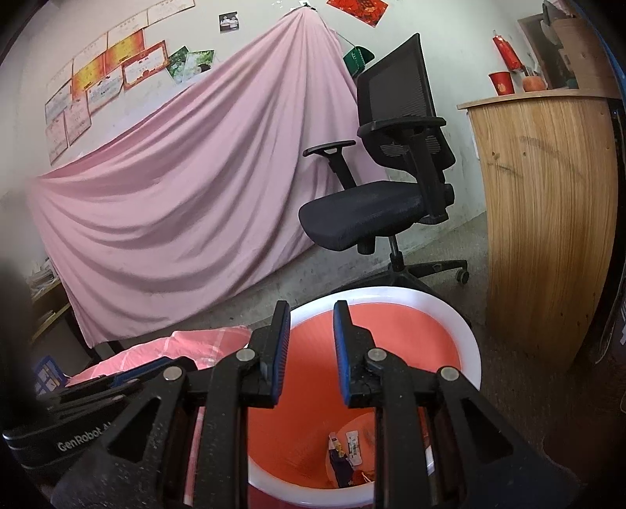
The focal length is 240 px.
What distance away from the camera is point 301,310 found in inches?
13.44

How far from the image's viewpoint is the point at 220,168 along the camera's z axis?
927 mm

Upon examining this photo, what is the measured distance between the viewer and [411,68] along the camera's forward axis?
526mm

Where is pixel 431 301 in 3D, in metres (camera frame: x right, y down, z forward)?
(0.140, 0.058, 0.245)

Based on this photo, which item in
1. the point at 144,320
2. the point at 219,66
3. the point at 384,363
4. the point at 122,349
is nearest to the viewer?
the point at 384,363

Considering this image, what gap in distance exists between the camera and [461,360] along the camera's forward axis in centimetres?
16.6

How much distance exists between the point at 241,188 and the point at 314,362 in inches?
33.06

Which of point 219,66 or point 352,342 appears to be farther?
point 219,66

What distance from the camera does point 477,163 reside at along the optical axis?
1289 millimetres

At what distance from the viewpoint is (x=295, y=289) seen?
1.223 meters

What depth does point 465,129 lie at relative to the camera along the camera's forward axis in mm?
1204

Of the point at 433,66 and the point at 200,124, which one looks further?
the point at 433,66

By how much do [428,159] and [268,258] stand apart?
2.588 feet

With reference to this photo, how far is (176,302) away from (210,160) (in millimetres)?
679

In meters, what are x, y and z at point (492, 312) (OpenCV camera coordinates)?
(0.606, 0.207, 0.605)

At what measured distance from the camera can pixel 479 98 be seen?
116.0 centimetres

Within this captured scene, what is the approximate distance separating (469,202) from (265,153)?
1.327m

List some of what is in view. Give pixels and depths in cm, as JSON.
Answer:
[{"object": "bin", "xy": [449, 309], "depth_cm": 21.7}, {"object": "pink sheet", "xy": [176, 176], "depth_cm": 91.2}]
